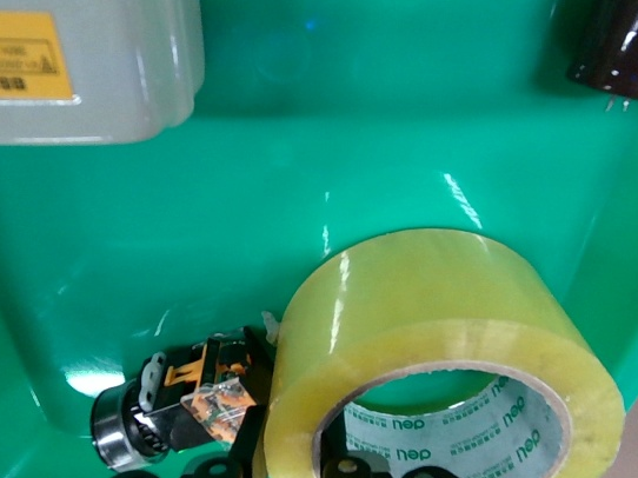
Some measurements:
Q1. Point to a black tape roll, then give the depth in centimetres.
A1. I can't find the black tape roll in this picture.

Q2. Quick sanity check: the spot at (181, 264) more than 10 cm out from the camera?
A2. yes

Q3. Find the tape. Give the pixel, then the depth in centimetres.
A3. (438, 362), 12 cm

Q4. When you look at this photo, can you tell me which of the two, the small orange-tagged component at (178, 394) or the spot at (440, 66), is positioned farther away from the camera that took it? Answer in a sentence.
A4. The small orange-tagged component at (178, 394) is further.

